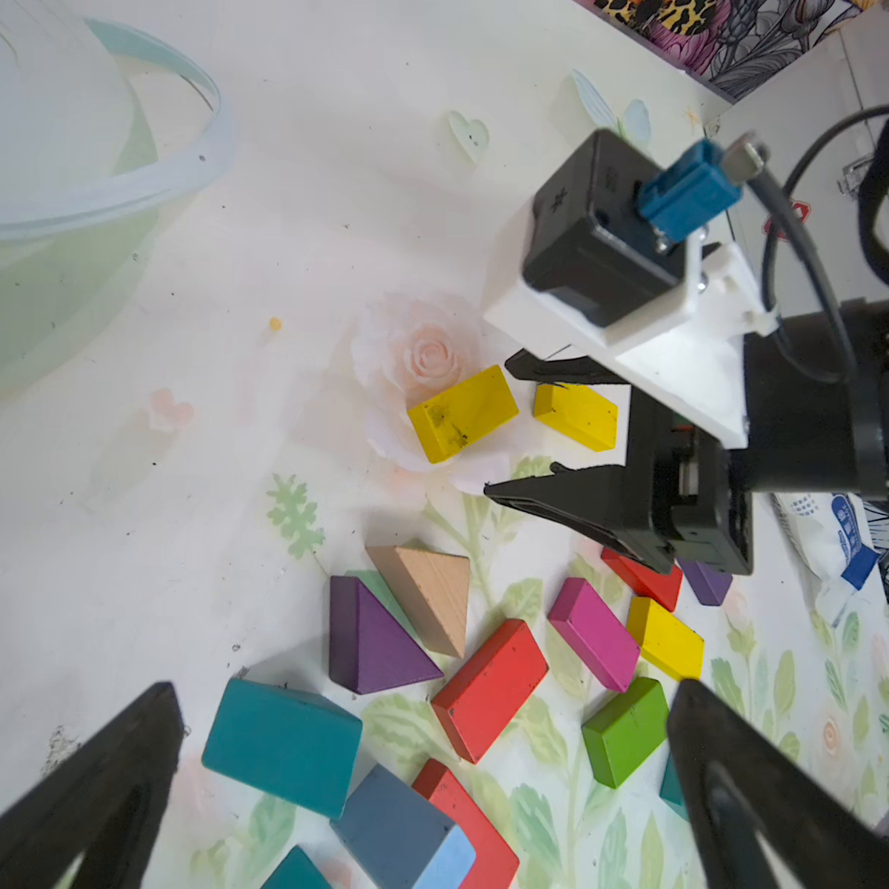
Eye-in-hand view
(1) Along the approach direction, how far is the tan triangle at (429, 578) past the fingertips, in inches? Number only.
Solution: 4.2
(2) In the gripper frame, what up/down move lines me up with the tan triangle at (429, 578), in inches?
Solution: down: 2.6
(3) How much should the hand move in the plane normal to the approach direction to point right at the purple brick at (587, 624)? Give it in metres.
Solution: right: 0.090, then down: 0.134
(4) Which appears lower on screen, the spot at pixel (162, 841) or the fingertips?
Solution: The spot at pixel (162, 841).
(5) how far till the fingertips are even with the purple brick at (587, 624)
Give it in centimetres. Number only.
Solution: 14.6
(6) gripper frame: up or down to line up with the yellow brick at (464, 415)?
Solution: down
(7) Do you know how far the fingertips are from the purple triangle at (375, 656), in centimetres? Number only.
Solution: 11.1
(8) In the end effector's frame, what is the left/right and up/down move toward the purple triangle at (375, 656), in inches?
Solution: left: 0.9, then down: 3.0
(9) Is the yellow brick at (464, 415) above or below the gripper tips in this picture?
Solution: Above.
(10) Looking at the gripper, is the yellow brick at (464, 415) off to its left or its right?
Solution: right
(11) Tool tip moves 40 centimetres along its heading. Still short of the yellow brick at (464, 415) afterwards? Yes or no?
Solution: No.
